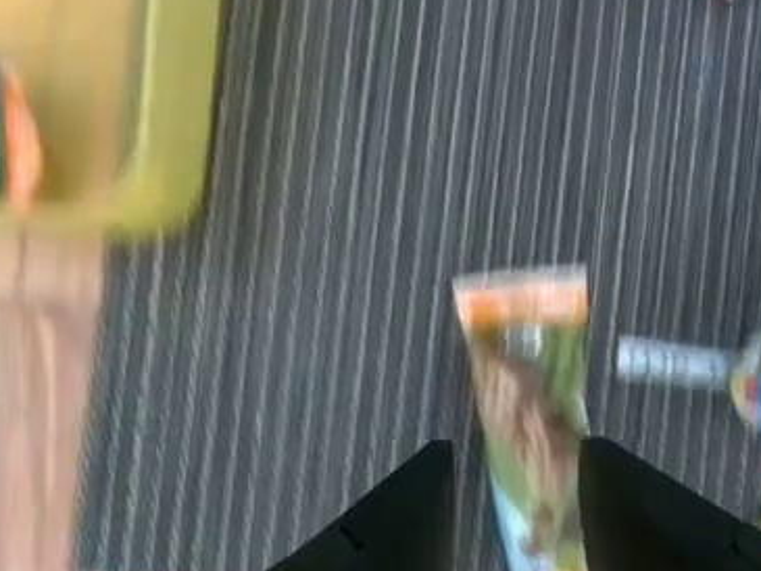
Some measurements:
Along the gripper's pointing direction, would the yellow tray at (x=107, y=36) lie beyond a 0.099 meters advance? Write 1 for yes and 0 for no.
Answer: 1
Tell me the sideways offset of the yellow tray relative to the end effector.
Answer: left by 0.117 meters
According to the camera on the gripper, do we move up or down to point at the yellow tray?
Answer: up
